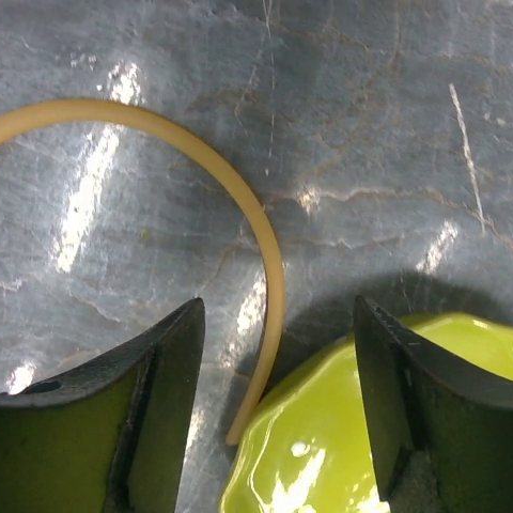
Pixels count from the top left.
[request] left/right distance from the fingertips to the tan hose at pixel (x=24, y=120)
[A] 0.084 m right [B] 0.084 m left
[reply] [B] 0.084 m left
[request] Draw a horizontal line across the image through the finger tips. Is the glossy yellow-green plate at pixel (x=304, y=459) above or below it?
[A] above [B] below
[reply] [B] below
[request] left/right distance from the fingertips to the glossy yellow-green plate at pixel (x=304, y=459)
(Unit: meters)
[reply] 0.012 m right.
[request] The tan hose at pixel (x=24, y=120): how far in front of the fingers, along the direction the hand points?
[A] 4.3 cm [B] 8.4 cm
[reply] [A] 4.3 cm
